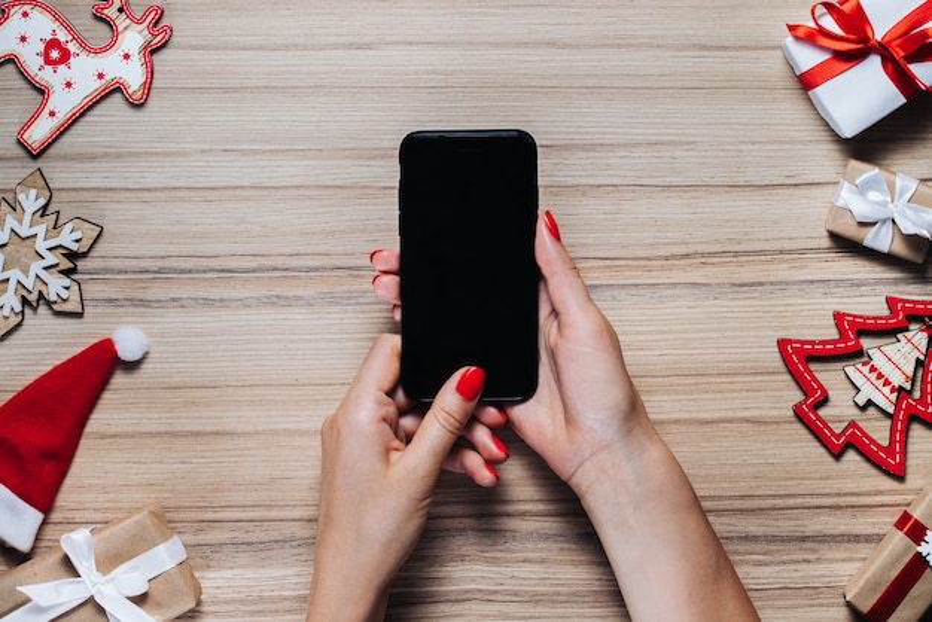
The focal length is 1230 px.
The real-world length of the smartphone comes to approximately 13.8 cm.
Edge to edge, the smartphone spans 6.7 cm.
